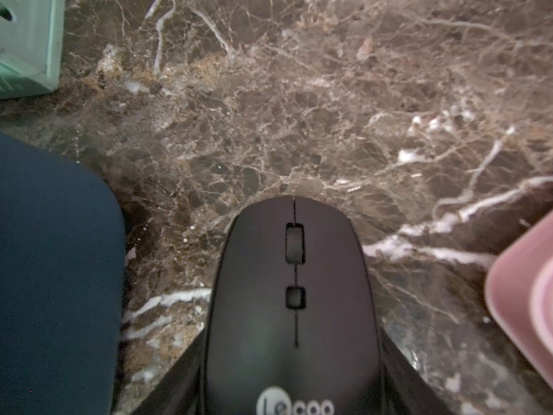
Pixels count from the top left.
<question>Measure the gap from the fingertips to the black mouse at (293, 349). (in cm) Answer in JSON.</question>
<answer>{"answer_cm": 3.2}</answer>
